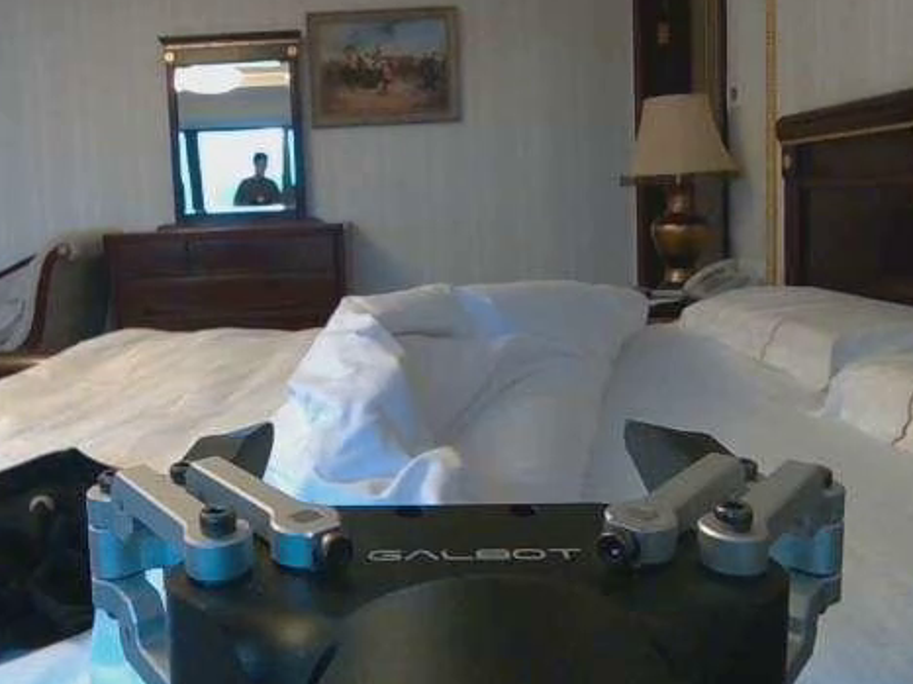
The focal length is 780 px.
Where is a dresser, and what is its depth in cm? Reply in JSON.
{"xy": [273, 275], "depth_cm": 368.6}
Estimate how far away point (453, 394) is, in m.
0.96
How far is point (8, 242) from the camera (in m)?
4.15
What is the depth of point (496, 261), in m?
4.18
